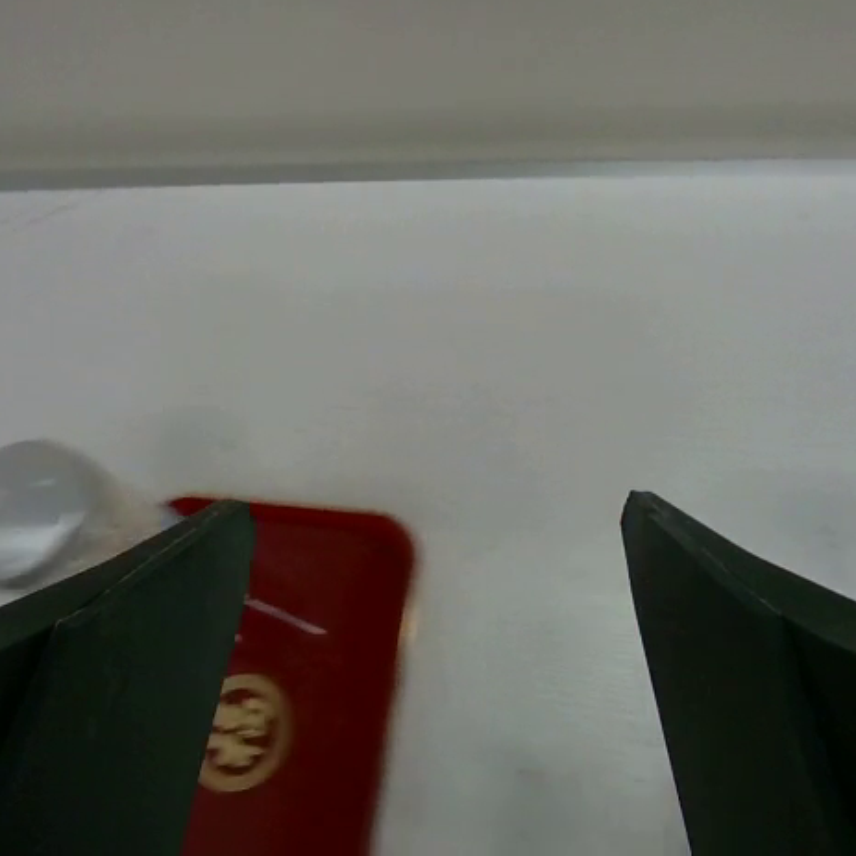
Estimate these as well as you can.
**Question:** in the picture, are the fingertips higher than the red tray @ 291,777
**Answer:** yes

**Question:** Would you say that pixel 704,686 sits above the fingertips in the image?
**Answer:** no

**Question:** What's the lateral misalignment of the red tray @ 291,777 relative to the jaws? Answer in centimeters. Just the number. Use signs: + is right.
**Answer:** -8

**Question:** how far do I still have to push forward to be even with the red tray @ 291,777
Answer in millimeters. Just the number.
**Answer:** 13

